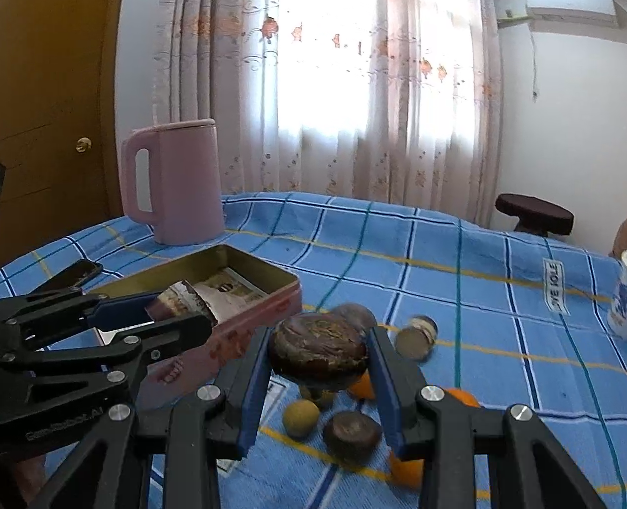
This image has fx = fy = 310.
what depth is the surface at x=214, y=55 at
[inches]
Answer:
Roughly 36.3 inches
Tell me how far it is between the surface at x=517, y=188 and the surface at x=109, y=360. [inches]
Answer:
Roughly 106.8 inches
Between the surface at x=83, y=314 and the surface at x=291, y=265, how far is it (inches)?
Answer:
Roughly 12.3 inches
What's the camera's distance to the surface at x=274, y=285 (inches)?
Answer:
Roughly 13.5 inches
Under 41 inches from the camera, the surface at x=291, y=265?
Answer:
Yes
